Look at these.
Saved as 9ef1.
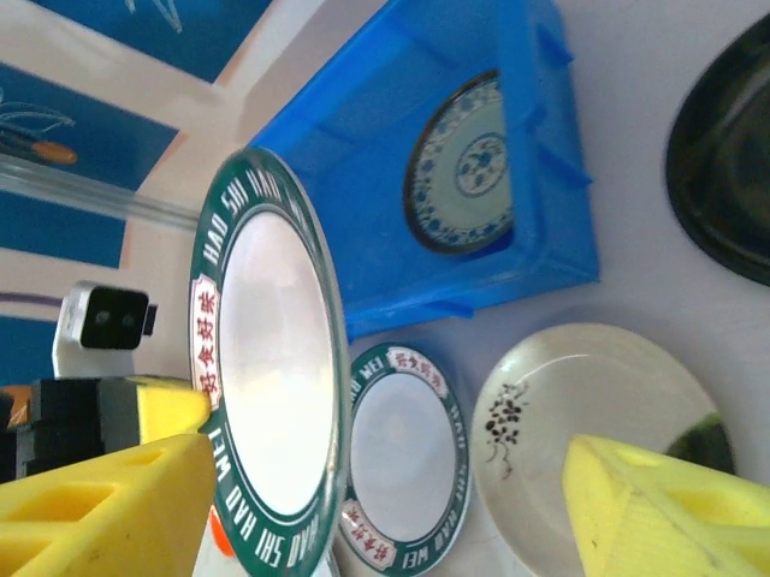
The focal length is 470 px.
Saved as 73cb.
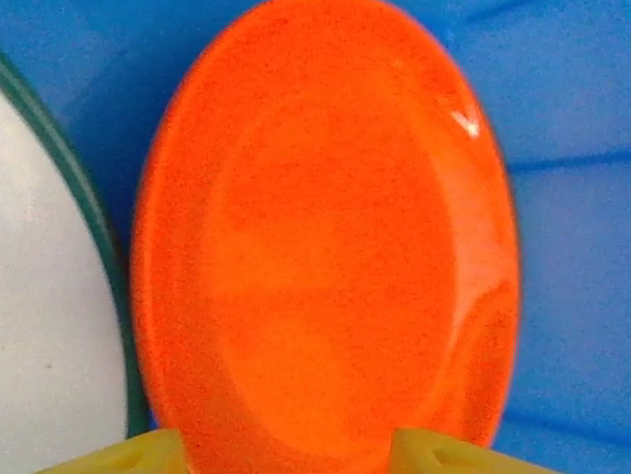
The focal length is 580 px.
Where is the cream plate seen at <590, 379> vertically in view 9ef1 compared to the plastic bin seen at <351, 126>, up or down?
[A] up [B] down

[B] down

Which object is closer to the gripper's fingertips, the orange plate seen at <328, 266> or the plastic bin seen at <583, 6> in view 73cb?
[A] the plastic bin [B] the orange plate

[B] the orange plate

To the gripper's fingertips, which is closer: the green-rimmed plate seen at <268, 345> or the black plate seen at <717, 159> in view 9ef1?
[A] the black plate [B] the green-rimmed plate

[B] the green-rimmed plate

